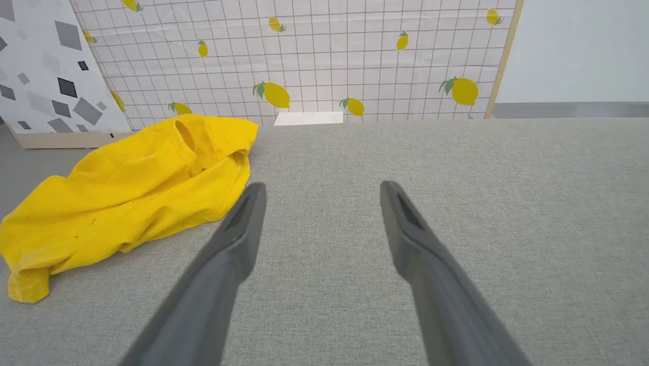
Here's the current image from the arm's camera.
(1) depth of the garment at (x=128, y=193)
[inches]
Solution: Roughly 11.1 inches
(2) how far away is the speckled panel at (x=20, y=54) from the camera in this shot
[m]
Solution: Roughly 0.847 meters
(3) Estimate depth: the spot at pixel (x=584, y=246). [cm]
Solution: Roughly 24.6 centimeters
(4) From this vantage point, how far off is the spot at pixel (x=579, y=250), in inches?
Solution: Roughly 9.6 inches
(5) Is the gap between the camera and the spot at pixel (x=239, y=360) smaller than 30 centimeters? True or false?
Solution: True
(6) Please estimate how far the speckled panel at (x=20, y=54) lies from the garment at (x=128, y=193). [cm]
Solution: Roughly 106.3 centimeters
